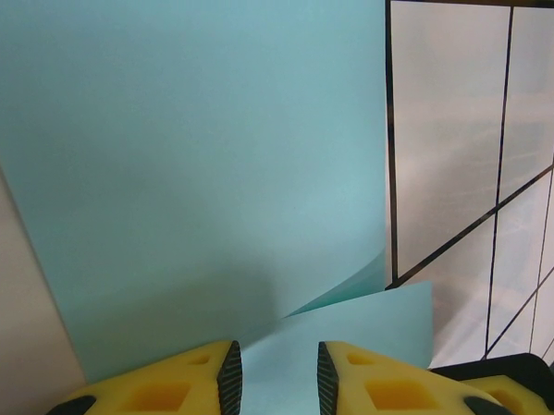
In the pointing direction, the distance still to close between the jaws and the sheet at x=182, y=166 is 5 millimeters.
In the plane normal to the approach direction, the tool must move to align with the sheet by 20 millimeters to the left and 49 millimeters up.
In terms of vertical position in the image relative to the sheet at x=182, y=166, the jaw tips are further down.
